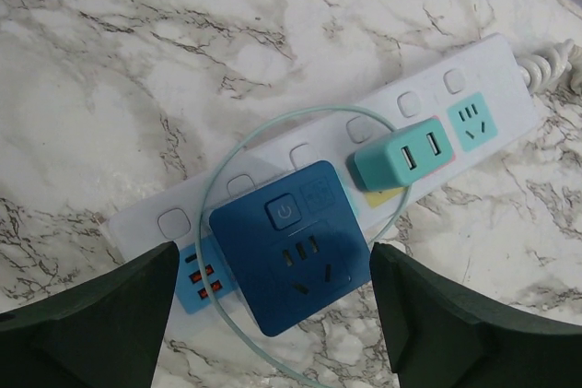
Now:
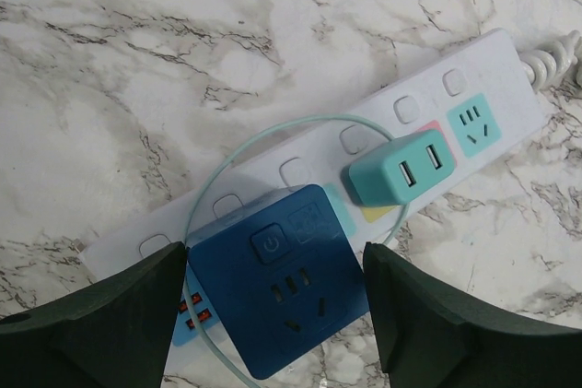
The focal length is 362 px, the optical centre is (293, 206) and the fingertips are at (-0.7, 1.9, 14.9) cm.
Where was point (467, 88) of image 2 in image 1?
[466, 86]
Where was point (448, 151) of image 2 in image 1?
[447, 143]
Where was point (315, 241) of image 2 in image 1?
[324, 212]
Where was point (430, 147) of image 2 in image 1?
[430, 135]
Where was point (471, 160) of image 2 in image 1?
[468, 154]
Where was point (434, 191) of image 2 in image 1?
[433, 179]
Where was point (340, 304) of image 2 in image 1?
[344, 272]
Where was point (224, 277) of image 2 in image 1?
[240, 238]
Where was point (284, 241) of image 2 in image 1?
[296, 210]
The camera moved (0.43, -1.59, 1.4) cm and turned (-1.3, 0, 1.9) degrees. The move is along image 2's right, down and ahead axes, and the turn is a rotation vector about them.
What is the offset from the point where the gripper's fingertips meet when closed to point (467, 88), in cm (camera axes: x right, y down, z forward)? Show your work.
Match in image 1: (466, 86)
Lens distortion: small
Without the rotation = (466, 86) rotated by (1.3, 0, -1.9) degrees = (463, 71)
Disparity in y = 71 - 88 = -17 px
Pixels from centre = 71 - 206 = -135 px
Depth = (focal length * move down - pixels from centre * move ahead) / disparity = (362 * (-1.59) - (-135) * 1.4) / (-17) = (-575.58 - (-189)) / (-17) = -386.58 / (-17) = 22.7 cm
Right of the camera ~ 11.1 cm
Down from the camera ~ -7.5 cm
Offset = (right, down, depth) - fingertips = (11.1, -7.5, 22.7) - (-0.7, 1.9, 14.9) = (11.8, -9.4, 7.8) cm
Would closing now pinch that exact spot? no
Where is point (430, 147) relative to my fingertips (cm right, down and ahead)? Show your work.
Match in image 1: (430, 135)
Lens distortion: small
Without the rotation = (430, 135) rotated by (1.3, 0, -1.9) degrees = (428, 122)
Disparity in y = 122 - 147 = -25 px
Pixels from centre = 122 - 206 = -84 px
Depth = (focal length * move down - pixels from centre * move ahead) / disparity = (362 * (-1.59) - (-84) * 1.4) / (-25) = (-575.58 - (-117.6)) / (-25) = -457.98 / (-25) = 18.3 cm
Right of the camera = (x - centre x) * depth / focal length = (430 - 293) * 18.3 / 362 = 6.9 cm
Down from the camera = (y - centre y) * depth / focal length = (147 - 206) * 18.3 / 362 = -3.0 cm
Offset = (right, down, depth) - fingertips = (6.9, -3.0, 18.3) - (-0.7, 1.9, 14.9) = (7.6, -4.9, 3.4) cm
Would closing now pinch that exact spot? no
